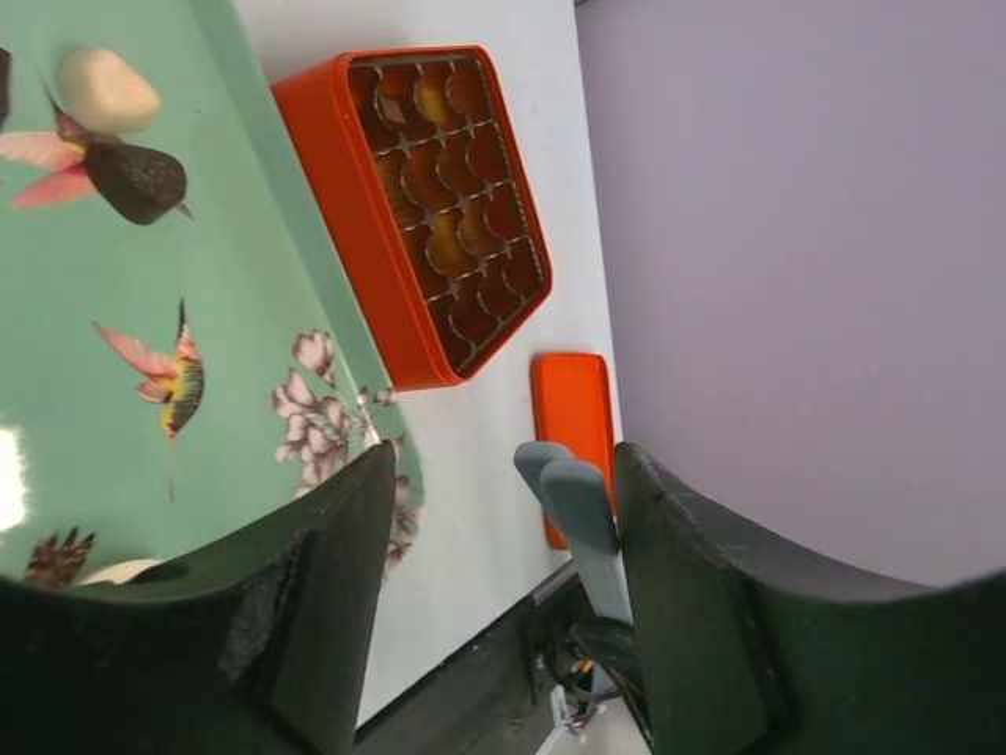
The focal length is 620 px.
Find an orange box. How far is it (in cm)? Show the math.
Location: (403, 132)
Opposite edges: (372, 53), (494, 353)
Size in the image = √((494 - 372)² + (353 - 53)²) = 324 px
Physical size ≈ 18.4 cm
Distance = focal length × physical size / size in the image = 620 × 18.4 / 324 = 35.2 cm
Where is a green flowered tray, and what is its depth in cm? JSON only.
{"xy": [222, 310], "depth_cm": 28.0}
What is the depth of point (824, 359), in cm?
74.4
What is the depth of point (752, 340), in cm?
78.0
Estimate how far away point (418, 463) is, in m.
0.378
